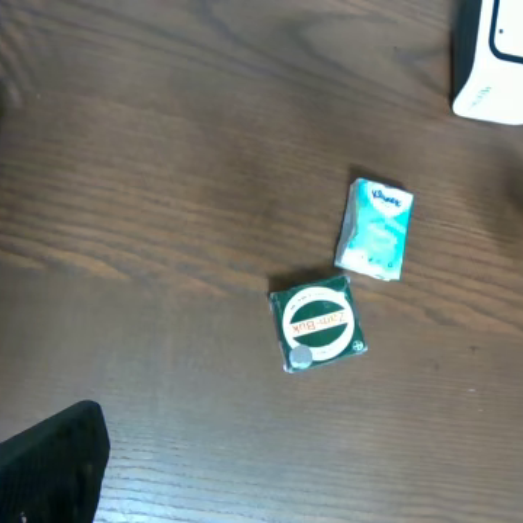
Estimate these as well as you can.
- In the real world, how wide is the teal packet located at (376, 218)?
- 52 millimetres
- What's the end-to-end length of the teal packet located at (376, 218)?
- 75 millimetres
